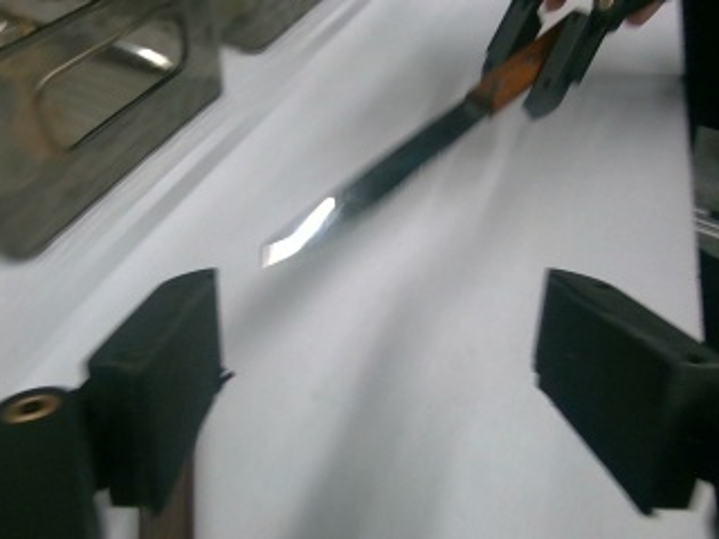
A string stretched from point <171, 48> to point <437, 183> would measure fourteen centimetres.
Relative to the camera, point <108, 481> sits at a depth of seven centimetres.
Point <144, 169> and point <416, 68> sit about eighteen centimetres from each other.
The straight-line distance between point <84, 313> and point <675, 90> is thirty-seven centimetres.
